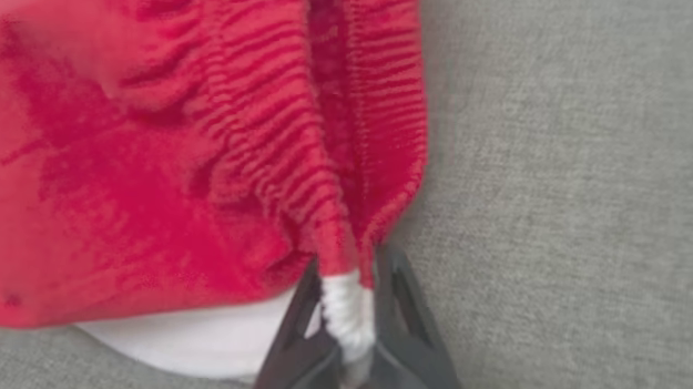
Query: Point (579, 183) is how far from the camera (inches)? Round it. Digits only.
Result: 4
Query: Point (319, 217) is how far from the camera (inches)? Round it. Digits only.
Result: 4
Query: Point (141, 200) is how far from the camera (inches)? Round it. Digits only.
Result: 4
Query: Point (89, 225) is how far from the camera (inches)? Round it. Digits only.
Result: 4
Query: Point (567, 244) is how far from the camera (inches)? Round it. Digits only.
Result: 4
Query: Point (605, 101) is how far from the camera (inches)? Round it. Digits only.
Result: 5
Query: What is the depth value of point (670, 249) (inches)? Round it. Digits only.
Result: 4
